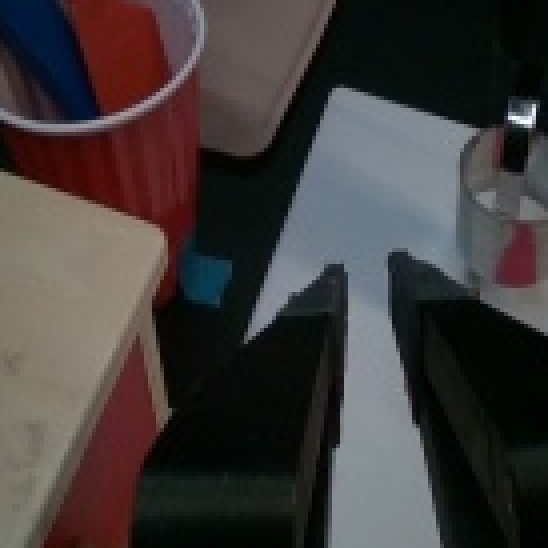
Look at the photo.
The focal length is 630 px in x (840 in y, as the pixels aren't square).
Relative to the camera, pixel (x=490, y=246) sits at a depth of 27.9 centimeters.
The distance from the camera to pixel (x=322, y=174) comes out to 35.5 centimeters.
In the real scene, pixel (x=458, y=50) and pixel (x=58, y=510) are separated by 33.6 centimeters, point to point.
